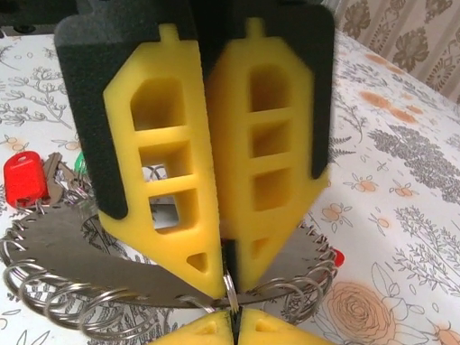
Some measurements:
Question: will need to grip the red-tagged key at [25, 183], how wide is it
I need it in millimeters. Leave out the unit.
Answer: 23

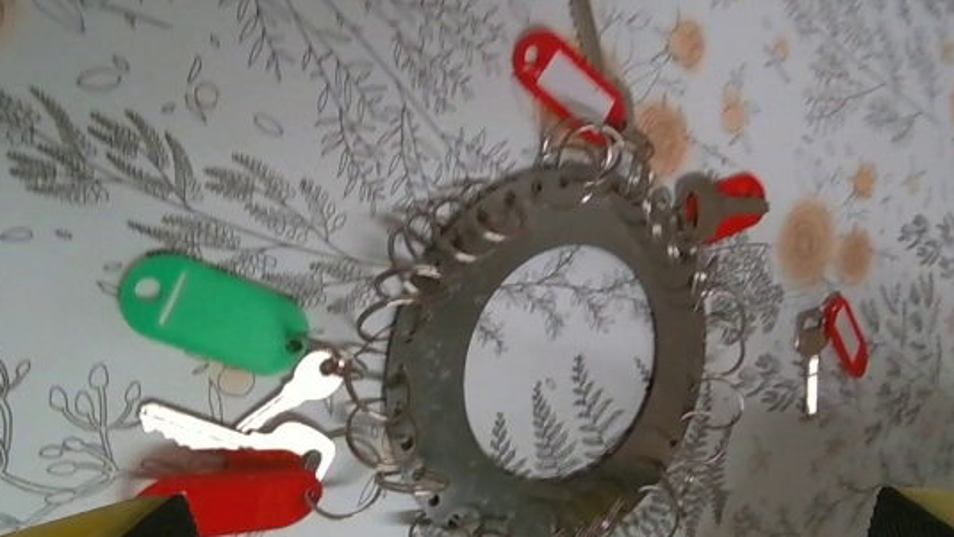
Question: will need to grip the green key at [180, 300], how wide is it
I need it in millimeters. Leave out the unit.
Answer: 22

